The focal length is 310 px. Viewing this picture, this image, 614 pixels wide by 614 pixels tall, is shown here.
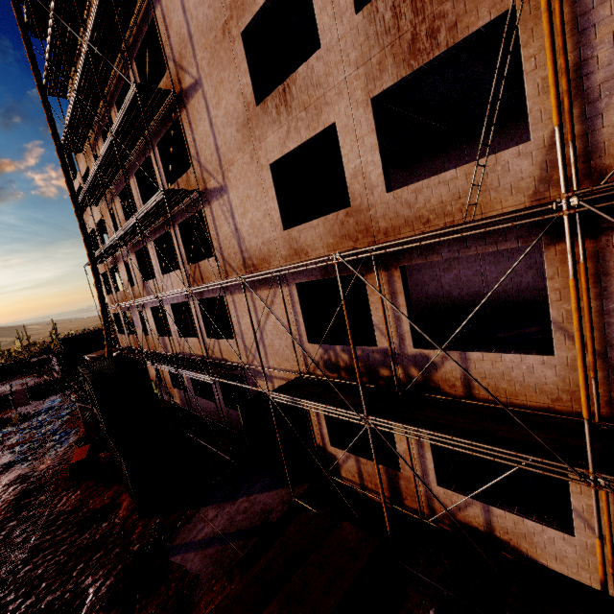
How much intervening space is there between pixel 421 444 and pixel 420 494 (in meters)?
1.73

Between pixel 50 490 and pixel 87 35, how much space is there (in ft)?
71.1

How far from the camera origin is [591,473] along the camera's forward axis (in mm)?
4480

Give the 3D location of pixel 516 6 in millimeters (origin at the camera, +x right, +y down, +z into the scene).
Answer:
(3505, -5029, 5133)

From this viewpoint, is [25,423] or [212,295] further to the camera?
[25,423]

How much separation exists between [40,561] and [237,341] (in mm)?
10345

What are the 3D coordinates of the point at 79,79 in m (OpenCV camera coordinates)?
(-11.89, -11.89, 16.02)

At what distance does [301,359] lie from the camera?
37.4ft

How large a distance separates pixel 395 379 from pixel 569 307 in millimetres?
4129

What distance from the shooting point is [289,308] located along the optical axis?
11203 millimetres

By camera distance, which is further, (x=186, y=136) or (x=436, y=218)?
(x=186, y=136)

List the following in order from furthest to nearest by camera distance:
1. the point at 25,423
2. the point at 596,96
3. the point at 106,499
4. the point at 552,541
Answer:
1. the point at 25,423
2. the point at 106,499
3. the point at 552,541
4. the point at 596,96

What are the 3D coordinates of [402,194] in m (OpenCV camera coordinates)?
(2.26, -2.66, 7.25)

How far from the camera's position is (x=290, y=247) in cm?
1039

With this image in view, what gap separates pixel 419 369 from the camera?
8055 millimetres

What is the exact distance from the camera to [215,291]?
14797 millimetres

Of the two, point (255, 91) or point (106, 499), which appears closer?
point (255, 91)

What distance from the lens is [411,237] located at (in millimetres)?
5555

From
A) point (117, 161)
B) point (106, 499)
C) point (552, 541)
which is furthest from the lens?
point (117, 161)

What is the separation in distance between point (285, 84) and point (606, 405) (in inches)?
423

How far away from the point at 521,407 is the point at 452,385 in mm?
1422

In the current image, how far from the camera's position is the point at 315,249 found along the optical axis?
379 inches

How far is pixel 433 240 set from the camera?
5289 millimetres
